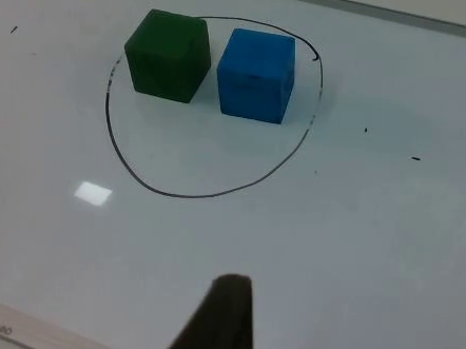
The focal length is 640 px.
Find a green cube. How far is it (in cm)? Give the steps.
Location: (169, 47)
Edge pixels: (158, 96), (176, 15)
Size in pixels = √((176 - 158)² + (96 - 15)²) = 83 px
Real size ≈ 6.6 cm
Depth = focal length · real size / size in pixels = 640 · 6.6 / 83 = 50.9 cm
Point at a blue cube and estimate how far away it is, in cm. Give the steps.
Location: (255, 69)
Edge pixels: (248, 118), (262, 33)
Size in pixels = √((262 - 248)² + (118 - 33)²) = 86 px
Real size ≈ 6.6 cm
Depth = focal length · real size / size in pixels = 640 · 6.6 / 86 = 49.1 cm
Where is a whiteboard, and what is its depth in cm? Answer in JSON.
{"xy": [372, 246], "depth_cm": 42.9}
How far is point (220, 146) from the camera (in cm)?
48.7
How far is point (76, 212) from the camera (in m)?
0.446
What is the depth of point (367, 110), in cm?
51.5
